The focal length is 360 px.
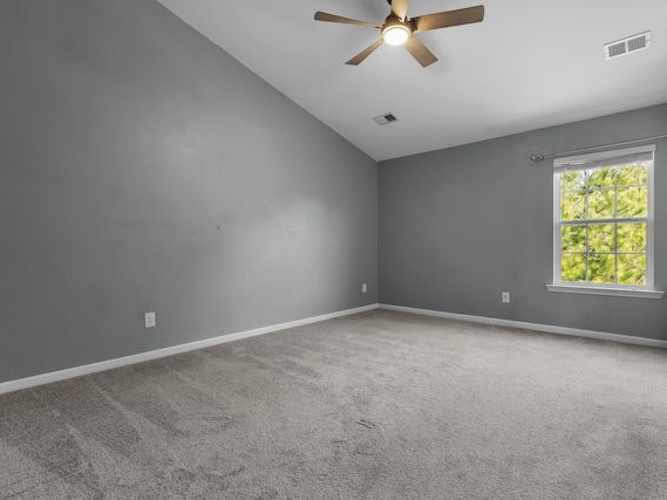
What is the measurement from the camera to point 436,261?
5050 mm

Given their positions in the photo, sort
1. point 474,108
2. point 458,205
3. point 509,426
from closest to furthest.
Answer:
1. point 509,426
2. point 474,108
3. point 458,205

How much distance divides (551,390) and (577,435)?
63 centimetres

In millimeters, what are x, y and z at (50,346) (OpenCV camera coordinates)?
(-2148, 732, 2802)

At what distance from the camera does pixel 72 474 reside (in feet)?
5.30

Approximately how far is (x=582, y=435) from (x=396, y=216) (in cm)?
402

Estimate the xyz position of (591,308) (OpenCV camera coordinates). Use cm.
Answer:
(283, 64, 377)

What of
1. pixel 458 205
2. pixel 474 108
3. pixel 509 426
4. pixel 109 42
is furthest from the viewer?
pixel 458 205

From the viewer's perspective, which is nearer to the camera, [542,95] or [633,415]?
[633,415]

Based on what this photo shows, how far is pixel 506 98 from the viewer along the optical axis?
12.2 ft

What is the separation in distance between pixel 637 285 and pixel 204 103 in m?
4.86

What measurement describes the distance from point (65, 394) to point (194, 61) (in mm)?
3131

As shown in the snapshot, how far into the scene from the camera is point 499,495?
138 centimetres

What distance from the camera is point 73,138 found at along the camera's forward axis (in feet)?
9.54

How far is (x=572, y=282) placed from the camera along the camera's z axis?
13.0 ft

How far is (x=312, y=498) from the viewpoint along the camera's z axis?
4.63 feet

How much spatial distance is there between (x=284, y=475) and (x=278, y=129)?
3.77m

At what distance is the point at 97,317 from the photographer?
3.02m

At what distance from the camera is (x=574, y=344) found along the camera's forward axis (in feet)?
11.5

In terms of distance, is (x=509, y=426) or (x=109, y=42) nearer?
(x=509, y=426)

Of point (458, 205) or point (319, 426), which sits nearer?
point (319, 426)

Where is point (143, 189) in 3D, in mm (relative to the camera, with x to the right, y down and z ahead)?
(-1715, -553, 3295)

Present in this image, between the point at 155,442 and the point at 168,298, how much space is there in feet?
5.82
